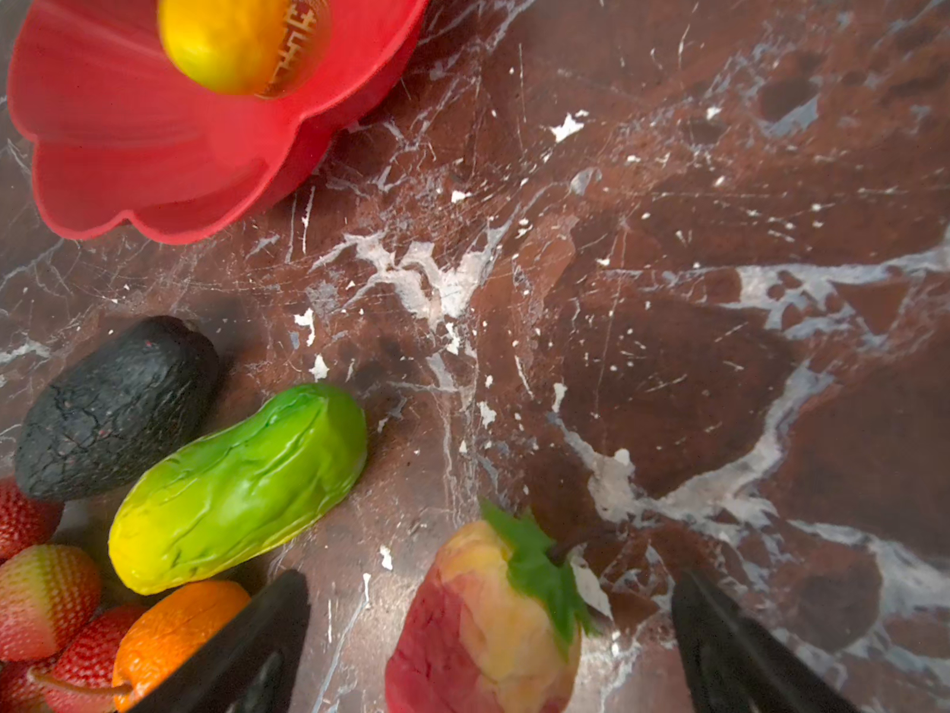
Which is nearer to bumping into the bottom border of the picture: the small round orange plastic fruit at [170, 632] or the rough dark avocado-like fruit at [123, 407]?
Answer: the small round orange plastic fruit
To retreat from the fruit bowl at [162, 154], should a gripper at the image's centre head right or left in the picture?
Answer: right
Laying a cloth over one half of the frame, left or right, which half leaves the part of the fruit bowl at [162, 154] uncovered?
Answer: right
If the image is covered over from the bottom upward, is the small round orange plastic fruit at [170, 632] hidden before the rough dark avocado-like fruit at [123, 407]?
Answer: yes
